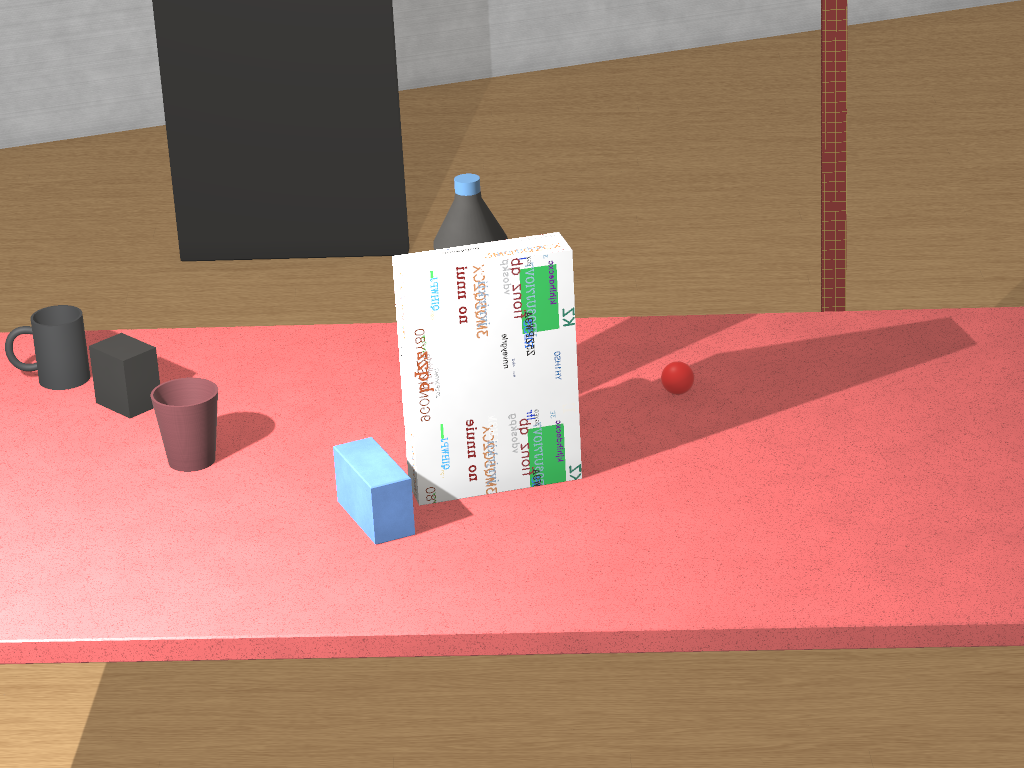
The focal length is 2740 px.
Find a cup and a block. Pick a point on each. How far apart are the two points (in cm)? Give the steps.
Cup: at (187, 422), depth ~ 320.5 cm
Block: at (124, 374), depth ~ 335.4 cm
Difference in the image plane ~ 11.0 cm
Depth difference = 335.4 - 320.5 = 14.9 cm
Distance = sqrt(difference in the image plane**2 + depth difference**2) = sqrt(11.0**2 + 14.9**2) = 18.5 cm
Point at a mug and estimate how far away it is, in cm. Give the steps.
Location: (55, 347)
Edge pixels: (40, 309), (51, 389)
Size in the image = sqrt((51 - 40)**2 + (389 - 309)**2) = 81 px
Physical size ~ 10.4 cm
Distance from the camera = focal length * physical size / size in the image = 2740 * 10.4 / 81 = 351.8 cm
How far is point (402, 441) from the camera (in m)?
3.287
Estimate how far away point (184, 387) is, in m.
3.264
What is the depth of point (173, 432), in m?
3.215
